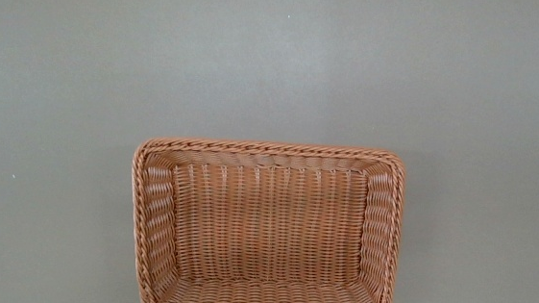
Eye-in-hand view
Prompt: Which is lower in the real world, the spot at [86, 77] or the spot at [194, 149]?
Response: spot at [86, 77]

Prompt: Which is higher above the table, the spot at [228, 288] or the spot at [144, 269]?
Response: spot at [144, 269]

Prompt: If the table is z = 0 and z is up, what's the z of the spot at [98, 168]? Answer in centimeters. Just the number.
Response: 0.0

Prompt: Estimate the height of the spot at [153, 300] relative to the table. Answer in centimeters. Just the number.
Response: 5.9

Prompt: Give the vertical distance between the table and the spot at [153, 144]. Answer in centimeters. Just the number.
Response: 6.0

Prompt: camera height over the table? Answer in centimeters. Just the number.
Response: 52.3

